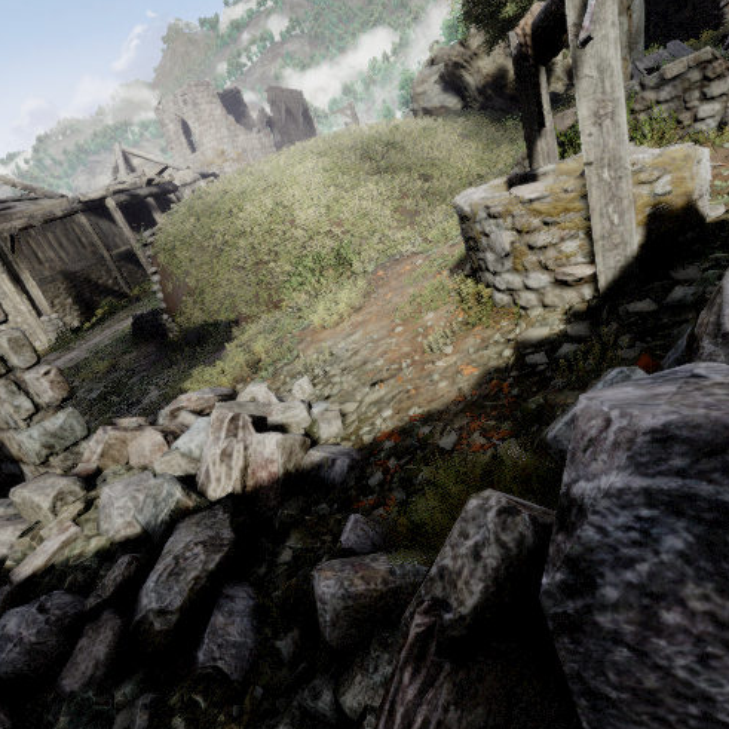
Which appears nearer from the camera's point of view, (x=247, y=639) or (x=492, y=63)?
(x=247, y=639)

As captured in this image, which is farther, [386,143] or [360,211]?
[386,143]

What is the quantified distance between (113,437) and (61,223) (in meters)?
24.0

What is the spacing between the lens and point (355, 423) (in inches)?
145

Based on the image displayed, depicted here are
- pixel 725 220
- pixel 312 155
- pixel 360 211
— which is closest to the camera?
pixel 725 220

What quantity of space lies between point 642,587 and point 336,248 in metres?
9.44

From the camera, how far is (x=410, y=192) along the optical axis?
10.2 metres

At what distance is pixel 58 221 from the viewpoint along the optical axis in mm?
23618

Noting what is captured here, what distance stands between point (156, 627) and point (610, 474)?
2436 millimetres

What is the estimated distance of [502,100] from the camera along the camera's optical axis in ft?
80.5

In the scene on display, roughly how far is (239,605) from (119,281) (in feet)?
86.8

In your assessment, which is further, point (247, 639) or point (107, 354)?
point (107, 354)

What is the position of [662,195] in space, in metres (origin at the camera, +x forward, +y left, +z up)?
(3.23, -2.08, 1.17)

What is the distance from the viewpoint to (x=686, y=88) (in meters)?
5.17

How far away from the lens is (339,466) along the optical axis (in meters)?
3.17

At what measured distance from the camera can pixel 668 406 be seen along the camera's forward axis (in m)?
0.91

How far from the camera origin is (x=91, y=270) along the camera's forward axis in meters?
24.3

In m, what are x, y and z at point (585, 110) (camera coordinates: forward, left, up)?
(2.99, -1.41, 1.61)

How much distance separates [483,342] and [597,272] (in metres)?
0.97

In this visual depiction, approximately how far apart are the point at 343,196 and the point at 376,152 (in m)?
2.09

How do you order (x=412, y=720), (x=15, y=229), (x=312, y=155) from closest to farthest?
(x=412, y=720) → (x=312, y=155) → (x=15, y=229)

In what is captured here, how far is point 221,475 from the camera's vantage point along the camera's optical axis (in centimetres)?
324

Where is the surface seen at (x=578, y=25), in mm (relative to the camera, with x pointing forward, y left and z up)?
(2831, -1285, 2021)
